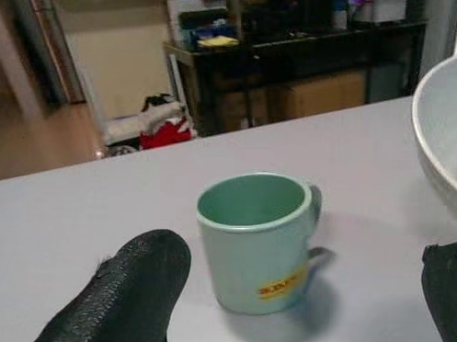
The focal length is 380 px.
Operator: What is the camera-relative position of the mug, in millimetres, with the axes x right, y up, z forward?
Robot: -17, -29, 241
